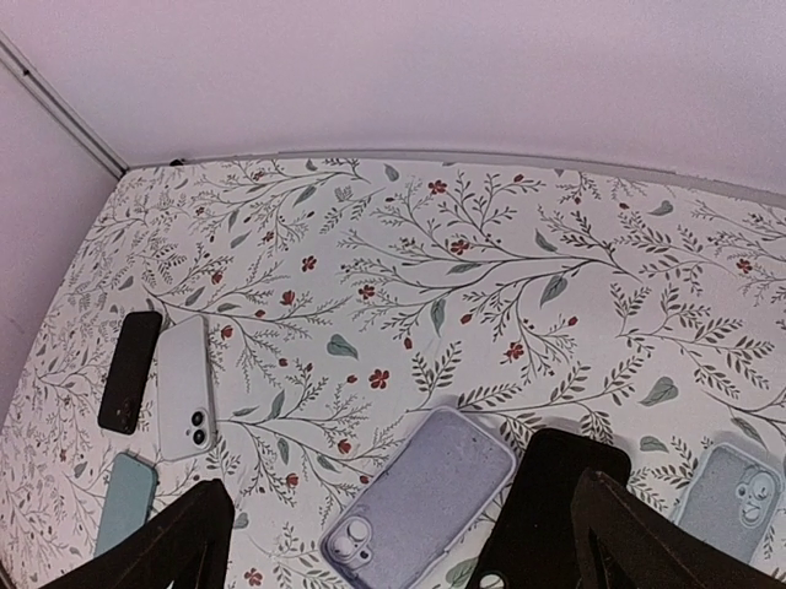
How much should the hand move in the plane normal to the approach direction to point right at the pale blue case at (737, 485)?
right 9.4 in, then down 4.8 in
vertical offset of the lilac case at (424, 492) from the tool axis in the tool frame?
down 6.3 in
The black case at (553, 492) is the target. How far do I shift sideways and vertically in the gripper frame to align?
right 4.1 in, then down 5.5 in
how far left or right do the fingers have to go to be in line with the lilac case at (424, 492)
right 0.8 in
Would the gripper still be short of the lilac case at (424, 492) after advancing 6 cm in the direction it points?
yes
